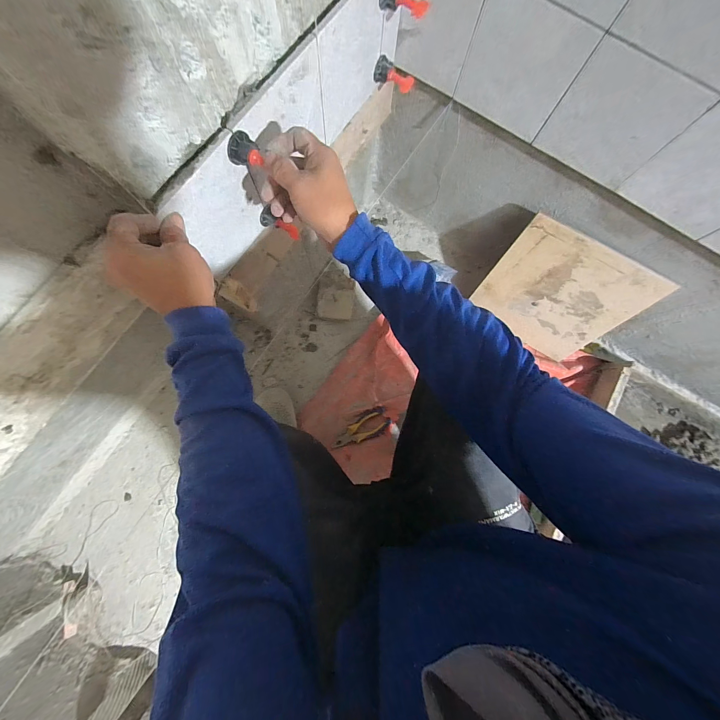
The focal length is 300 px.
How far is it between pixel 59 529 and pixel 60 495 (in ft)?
0.336

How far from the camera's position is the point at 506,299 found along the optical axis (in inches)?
29.72

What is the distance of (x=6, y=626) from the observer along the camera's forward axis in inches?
22.46

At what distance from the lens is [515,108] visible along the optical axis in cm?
47.0

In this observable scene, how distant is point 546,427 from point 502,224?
600 millimetres

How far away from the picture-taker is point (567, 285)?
0.663 meters

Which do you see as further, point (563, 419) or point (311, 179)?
point (311, 179)

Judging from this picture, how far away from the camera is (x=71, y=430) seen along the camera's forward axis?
636mm

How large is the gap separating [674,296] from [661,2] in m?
0.508

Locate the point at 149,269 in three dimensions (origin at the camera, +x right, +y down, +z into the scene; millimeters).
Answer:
(-183, -79, 264)

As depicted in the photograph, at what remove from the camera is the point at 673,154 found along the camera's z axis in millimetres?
413

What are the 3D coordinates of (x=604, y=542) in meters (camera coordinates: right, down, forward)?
(0.176, 0.132, 0.218)

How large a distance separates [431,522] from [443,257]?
2.372 ft

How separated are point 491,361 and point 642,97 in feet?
1.334

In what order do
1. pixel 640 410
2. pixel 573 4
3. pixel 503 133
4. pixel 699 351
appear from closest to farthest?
pixel 573 4, pixel 503 133, pixel 699 351, pixel 640 410

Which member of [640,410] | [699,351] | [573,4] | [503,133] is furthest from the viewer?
[640,410]

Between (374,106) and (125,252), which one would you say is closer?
(125,252)

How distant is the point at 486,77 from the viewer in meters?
0.456

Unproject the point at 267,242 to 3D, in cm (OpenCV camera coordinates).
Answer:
(-14.7, -18.7, 48.0)

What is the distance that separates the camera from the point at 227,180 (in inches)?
13.43

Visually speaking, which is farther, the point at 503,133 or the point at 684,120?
the point at 503,133

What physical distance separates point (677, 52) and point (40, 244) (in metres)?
0.793

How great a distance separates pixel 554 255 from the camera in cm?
63.3
